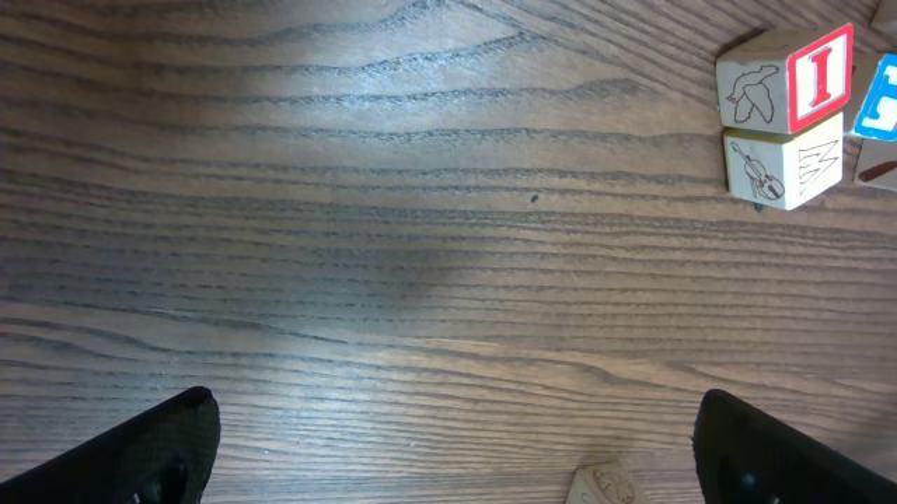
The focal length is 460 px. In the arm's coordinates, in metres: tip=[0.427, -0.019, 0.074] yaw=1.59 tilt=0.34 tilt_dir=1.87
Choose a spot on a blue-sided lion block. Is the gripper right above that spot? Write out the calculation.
Blue-sided lion block: at (871, 111)
Spot straight below the gripper: (376, 267)
Gap right in the image ≈ 0.193 m
Gap up in the image ≈ 0.055 m
Image right, in the arm's axes = (cos(yaw), sin(yaw)) = (cos(1.59), sin(1.59)) = (-0.019, 1.000)
Image up, in the arm's axes = (-sin(yaw), cos(yaw)) = (-1.000, -0.019)
Move = gap right × image right + gap up × image up = 0.193 × (-0.019, 1.000) + 0.055 × (-1.000, -0.019) = (-0.059, 0.192) m
Goal = tip + move = (0.427, -0.019) + (-0.059, 0.192) = (0.368, 0.173) m
Distance to move = √((-0.059)² + 0.192²) = 0.201 m
Lined up (within 0.02 m)? 0.201 ≥ 0.02, so no
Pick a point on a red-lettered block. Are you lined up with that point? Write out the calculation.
Red-lettered block: at (782, 74)
Spot straight below the gripper: (376, 267)
Gap right in the image ≈ 0.142 m
Gap up in the image ≈ 0.068 m
Image right, in the arm's axes = (cos(yaw), sin(yaw)) = (cos(1.59), sin(1.59)) = (-0.019, 1.000)
Image up, in the arm's axes = (-sin(yaw), cos(yaw)) = (-1.000, -0.019)
Move = gap right × image right + gap up × image up = 0.142 × (-0.019, 1.000) + 0.068 × (-1.000, -0.019) = (-0.071, 0.141) m
Goal = tip + move = (0.427, -0.019) + (-0.071, 0.141) = (0.356, 0.122) m
Distance to move = √((-0.071)² + 0.141²) = 0.158 m
Lined up (within 0.02 m)? 0.158 ≥ 0.02, so no
